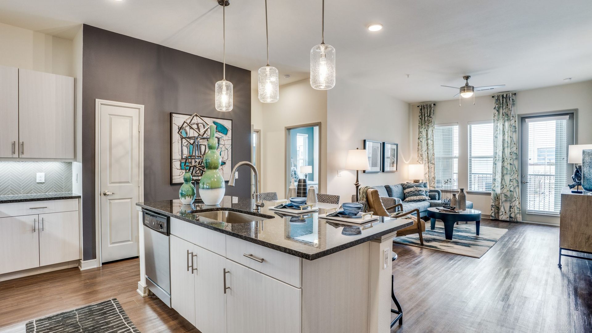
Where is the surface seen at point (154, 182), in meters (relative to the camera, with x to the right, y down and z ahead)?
(-1.90, 0.21, 4.01)

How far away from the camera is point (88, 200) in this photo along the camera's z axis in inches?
139

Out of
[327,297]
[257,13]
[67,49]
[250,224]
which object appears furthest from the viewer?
[67,49]

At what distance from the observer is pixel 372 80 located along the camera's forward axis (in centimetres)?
570

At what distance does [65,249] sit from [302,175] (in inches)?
191

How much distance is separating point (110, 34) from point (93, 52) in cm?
31

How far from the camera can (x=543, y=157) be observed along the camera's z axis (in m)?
6.25

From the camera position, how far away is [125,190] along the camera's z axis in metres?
3.78

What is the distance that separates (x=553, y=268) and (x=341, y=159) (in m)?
3.30

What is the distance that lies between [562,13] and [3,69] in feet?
19.5

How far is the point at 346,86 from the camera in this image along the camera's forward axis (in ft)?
18.7

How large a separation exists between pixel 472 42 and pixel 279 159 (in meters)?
3.73

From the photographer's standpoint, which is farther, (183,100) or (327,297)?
(183,100)

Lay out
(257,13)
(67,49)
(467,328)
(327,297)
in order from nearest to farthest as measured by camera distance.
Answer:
1. (327,297)
2. (467,328)
3. (257,13)
4. (67,49)

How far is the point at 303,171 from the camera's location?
646 cm

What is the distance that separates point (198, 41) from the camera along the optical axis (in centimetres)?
389

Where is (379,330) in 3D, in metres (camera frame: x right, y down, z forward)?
(0.47, 0.92, 1.68)

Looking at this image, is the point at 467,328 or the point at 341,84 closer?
the point at 467,328

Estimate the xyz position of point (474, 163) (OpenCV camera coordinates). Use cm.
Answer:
(423, -6, 708)

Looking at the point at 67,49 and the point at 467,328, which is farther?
the point at 67,49

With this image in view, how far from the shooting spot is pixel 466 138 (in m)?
7.12

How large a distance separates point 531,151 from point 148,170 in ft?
24.4

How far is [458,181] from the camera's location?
7.25m
